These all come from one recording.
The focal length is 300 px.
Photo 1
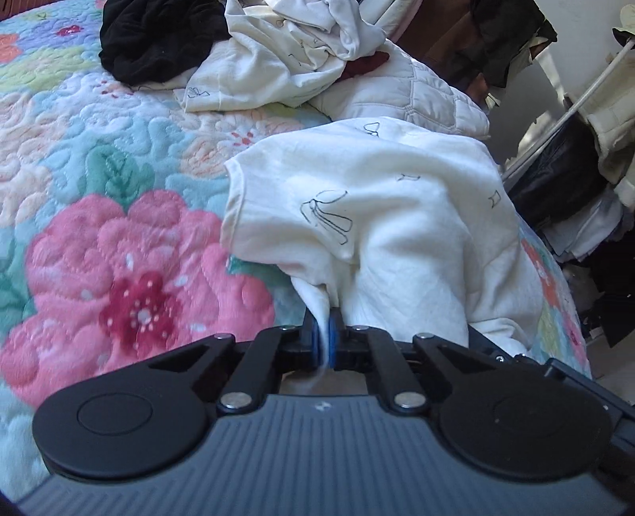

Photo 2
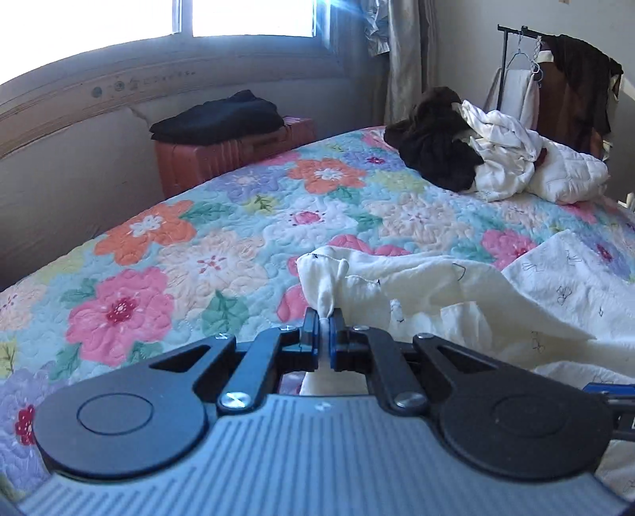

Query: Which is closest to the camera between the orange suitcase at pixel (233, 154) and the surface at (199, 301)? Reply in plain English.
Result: Looks like the surface at (199, 301).
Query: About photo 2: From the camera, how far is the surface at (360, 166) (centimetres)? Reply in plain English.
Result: 65.6 centimetres or so.
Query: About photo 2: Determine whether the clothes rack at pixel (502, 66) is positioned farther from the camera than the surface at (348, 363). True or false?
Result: true
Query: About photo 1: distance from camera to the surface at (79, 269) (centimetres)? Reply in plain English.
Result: 11.9 centimetres.
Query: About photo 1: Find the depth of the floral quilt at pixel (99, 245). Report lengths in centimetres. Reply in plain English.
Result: I'd estimate 13.3 centimetres.
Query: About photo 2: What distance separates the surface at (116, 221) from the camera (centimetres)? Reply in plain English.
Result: It's roughly 72.0 centimetres from the lens.
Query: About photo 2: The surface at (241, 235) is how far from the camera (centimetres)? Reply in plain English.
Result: Depth: 42.2 centimetres.
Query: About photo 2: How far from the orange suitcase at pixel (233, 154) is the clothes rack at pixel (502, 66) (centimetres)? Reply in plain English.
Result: Somewhere around 118.0 centimetres.
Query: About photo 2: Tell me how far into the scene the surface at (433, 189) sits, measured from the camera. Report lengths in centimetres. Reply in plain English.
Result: 56.5 centimetres, roughly.
